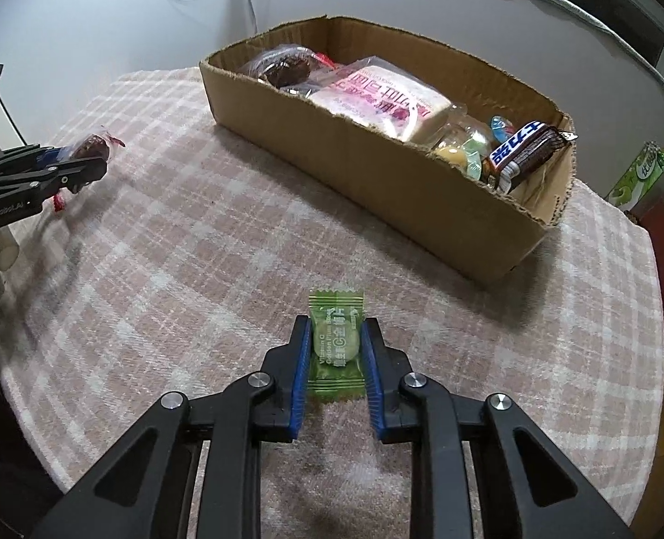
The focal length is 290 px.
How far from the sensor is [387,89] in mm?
168

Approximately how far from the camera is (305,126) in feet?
0.452

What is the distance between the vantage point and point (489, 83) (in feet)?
0.593

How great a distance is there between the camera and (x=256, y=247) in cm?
15.8

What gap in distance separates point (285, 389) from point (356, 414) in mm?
57

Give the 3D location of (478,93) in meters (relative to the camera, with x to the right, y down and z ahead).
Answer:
(0.131, -0.155, 0.194)

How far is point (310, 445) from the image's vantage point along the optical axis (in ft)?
0.360

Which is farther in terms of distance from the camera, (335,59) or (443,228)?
(335,59)

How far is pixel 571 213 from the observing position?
0.176 m

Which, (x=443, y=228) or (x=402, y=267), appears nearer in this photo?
(x=443, y=228)

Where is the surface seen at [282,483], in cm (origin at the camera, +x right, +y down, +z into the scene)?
(-2.2, 9.6, 10.0)

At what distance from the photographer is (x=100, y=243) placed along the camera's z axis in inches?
6.14

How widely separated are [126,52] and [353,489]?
0.664 meters

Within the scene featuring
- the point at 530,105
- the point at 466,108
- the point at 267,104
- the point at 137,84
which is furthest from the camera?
the point at 137,84

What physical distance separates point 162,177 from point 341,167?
0.142 metres

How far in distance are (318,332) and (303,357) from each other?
0.030 m

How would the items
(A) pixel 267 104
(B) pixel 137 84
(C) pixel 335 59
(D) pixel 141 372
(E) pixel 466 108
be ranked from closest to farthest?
(D) pixel 141 372, (A) pixel 267 104, (E) pixel 466 108, (C) pixel 335 59, (B) pixel 137 84

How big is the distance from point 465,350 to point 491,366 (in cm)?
1.8

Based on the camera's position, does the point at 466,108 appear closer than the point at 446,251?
No

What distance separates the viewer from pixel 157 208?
171 mm

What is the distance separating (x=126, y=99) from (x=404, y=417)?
443mm

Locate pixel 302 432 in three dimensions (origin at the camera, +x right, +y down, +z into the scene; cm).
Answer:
(-1.3, 7.3, 11.2)

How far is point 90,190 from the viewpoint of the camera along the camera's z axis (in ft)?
0.594
